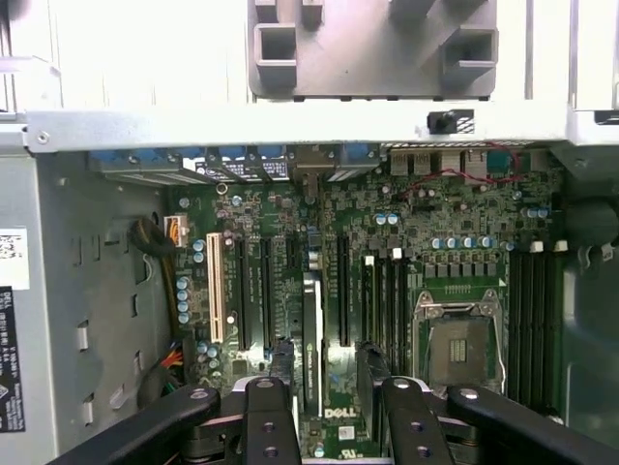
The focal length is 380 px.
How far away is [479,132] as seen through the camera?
0.158m

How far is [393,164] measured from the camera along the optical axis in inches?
11.44

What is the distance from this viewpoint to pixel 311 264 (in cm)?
25.0

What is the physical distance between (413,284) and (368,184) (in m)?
0.089

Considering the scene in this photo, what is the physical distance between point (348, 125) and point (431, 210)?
172 millimetres

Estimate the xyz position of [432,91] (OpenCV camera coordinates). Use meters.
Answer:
(0.104, -0.122, 0.318)

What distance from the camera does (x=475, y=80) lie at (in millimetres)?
316

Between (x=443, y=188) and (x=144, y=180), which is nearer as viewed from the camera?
(x=144, y=180)

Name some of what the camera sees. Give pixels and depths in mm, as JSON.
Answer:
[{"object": "motherboard", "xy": [435, 222], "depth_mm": 309}, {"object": "Dell logo", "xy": [340, 414], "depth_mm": 317}, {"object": "gpu", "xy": [311, 339], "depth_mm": 238}, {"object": "CPU socket", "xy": [459, 339], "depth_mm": 315}]

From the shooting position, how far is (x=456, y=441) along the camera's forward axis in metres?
0.093

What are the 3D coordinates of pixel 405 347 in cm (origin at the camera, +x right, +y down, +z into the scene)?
(8.0, 9.1, 31.4)

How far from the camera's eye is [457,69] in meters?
0.287

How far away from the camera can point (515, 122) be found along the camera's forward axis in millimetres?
158

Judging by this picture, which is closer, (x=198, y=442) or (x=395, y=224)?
(x=198, y=442)

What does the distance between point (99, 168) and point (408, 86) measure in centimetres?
24.4

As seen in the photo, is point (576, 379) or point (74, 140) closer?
point (74, 140)

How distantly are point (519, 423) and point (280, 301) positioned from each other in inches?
9.22

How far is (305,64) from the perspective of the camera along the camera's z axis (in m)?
0.313
